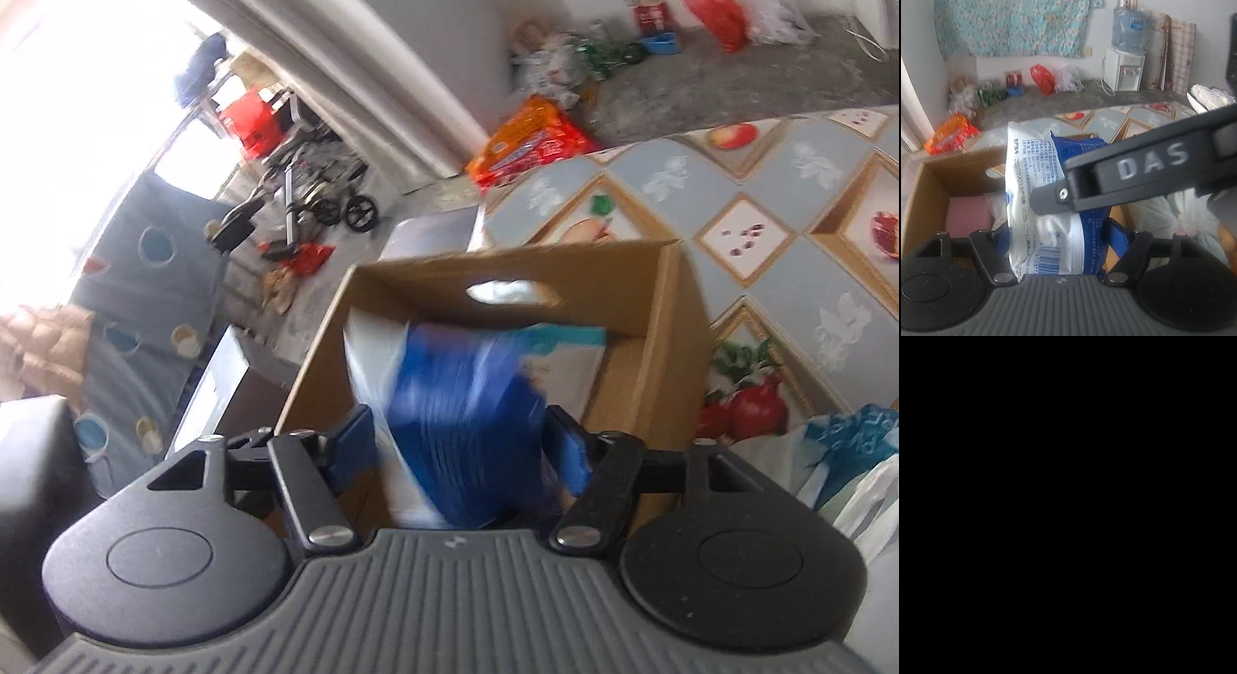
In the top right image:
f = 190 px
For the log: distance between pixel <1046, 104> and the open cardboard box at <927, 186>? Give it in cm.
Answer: 128 cm
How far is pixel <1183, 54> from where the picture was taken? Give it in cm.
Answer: 134 cm
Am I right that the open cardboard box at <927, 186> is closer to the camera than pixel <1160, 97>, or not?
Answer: yes
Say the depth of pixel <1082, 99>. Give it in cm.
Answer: 150 cm
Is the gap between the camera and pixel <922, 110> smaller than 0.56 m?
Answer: no
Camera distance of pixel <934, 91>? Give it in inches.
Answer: 46 in
